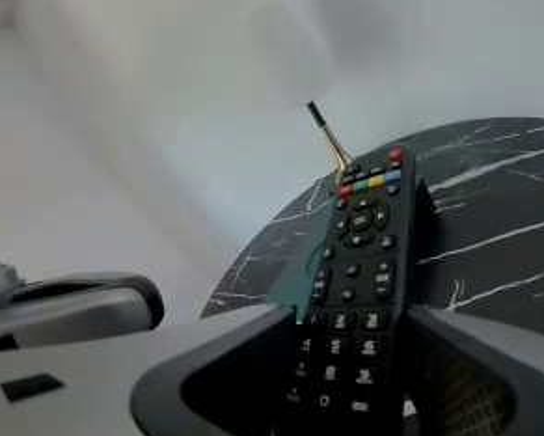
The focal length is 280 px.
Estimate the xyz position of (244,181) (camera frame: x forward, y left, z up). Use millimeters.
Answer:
(955, 92, 119)

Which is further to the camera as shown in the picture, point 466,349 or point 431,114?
point 431,114

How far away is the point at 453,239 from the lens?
12.21 inches

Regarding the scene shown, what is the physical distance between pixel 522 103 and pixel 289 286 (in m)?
0.552

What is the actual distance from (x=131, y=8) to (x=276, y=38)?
1.949ft

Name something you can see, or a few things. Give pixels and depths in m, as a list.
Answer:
- remote control (360,250): 0.119 m

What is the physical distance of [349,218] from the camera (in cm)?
13.0

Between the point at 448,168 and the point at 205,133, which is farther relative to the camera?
the point at 205,133

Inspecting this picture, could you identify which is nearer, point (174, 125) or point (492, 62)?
point (492, 62)

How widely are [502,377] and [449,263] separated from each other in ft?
0.949

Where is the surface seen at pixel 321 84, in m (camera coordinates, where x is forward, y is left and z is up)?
(0.422, -0.073, 0.216)

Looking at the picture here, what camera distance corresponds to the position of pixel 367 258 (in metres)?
0.115

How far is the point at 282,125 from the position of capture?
721 mm

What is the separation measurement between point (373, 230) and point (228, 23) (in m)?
0.675

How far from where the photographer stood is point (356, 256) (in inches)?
4.67

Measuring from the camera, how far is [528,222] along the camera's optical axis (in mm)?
241

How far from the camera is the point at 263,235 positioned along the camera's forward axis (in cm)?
66.3

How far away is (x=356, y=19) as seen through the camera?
0.448 meters
